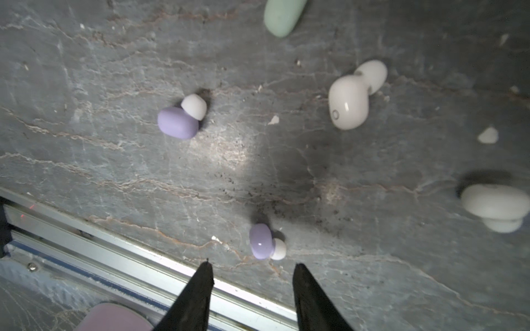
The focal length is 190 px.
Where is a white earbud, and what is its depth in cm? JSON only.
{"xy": [350, 90], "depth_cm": 7.8}
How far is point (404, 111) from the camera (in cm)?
8.8
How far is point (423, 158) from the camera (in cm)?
9.3
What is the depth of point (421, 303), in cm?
12.5
